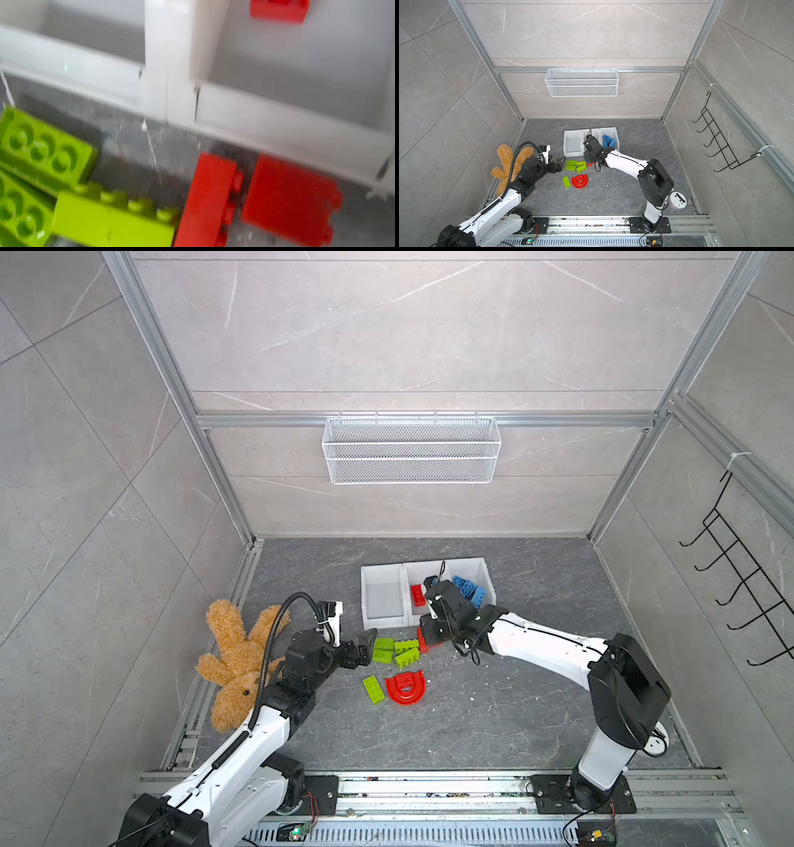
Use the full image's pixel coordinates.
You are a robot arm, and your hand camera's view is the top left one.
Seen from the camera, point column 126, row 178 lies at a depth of 8 in.
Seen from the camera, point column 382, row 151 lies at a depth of 6 in.
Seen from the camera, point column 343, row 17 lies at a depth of 8 in.
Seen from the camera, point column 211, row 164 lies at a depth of 7 in.
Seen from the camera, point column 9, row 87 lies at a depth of 9 in.
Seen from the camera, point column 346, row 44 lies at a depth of 8 in.
